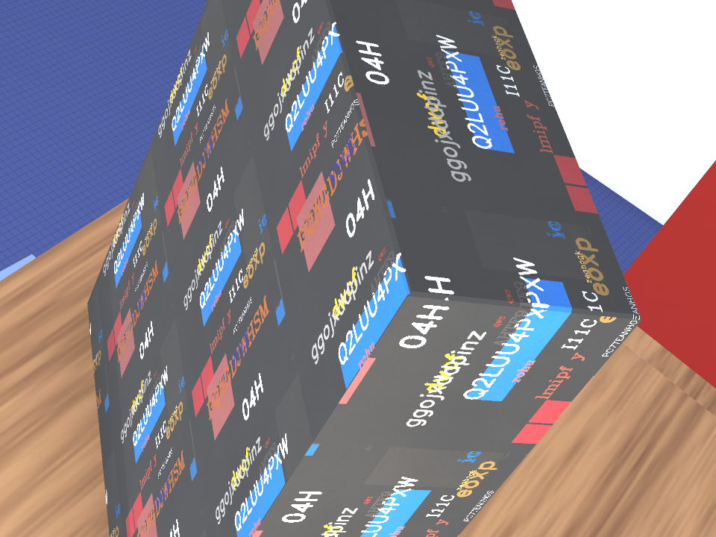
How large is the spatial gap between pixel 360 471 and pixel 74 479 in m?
0.18

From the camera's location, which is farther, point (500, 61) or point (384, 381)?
point (500, 61)

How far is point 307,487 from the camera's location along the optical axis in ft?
1.11

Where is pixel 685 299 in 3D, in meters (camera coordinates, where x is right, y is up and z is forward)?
(0.438, -0.041, 1.837)

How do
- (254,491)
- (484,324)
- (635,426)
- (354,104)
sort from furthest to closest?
(635,426), (254,491), (354,104), (484,324)

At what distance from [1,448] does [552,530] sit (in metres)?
0.22

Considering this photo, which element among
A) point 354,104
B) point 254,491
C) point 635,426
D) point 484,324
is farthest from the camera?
point 635,426

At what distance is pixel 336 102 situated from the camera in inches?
12.95

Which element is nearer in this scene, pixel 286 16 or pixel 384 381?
pixel 384 381

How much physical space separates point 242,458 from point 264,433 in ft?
0.05

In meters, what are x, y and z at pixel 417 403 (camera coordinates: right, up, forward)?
(0.014, -0.031, 0.317)

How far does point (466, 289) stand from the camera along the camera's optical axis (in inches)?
11.47

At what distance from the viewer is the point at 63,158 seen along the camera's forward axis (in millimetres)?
2773

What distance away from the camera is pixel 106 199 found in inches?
108.05

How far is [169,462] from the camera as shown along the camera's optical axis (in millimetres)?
420

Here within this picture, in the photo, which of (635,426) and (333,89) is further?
(635,426)

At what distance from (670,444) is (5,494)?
0.977 feet

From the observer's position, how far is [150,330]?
45.4 cm

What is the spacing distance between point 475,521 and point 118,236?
0.18 meters

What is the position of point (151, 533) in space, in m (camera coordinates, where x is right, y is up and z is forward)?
(-0.065, -0.083, 0.430)

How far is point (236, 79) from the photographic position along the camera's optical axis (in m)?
0.40

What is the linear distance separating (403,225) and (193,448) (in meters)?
0.13

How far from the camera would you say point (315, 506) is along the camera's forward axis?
1.134ft
